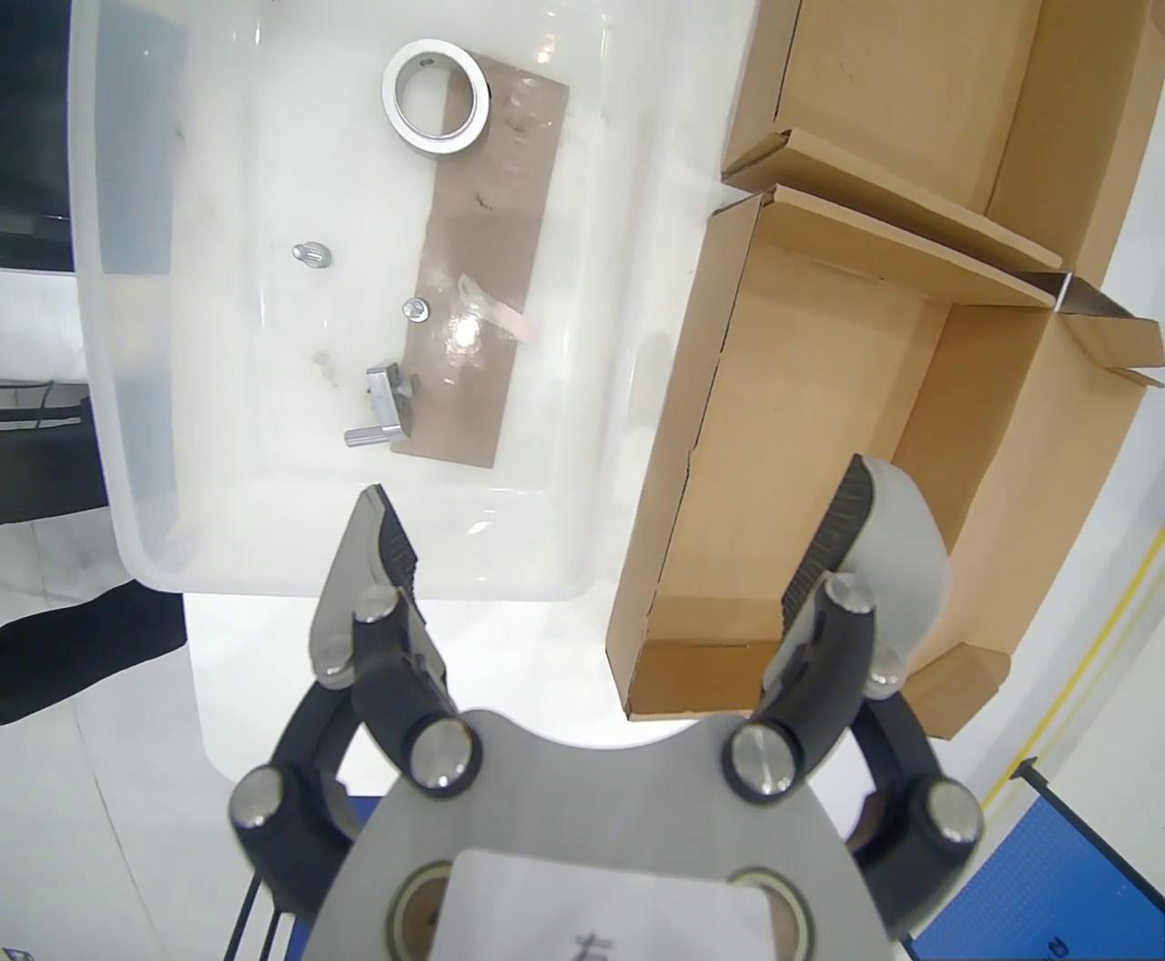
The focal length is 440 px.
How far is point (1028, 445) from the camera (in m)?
0.30
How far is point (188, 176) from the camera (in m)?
0.19
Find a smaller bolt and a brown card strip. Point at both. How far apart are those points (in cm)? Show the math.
Smaller bolt: at (414, 308), depth ≈ 23.1 cm
Brown card strip: at (491, 188), depth ≈ 22.9 cm
Gap across the image ≈ 7.6 cm
Depth gap = 23.1 − 22.9 = 0.2 cm
Straight-line distance = √(gap across the image² + depth gap²) = √(7.6² + 0.2²) = 7.6 cm
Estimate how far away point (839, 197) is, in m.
0.23
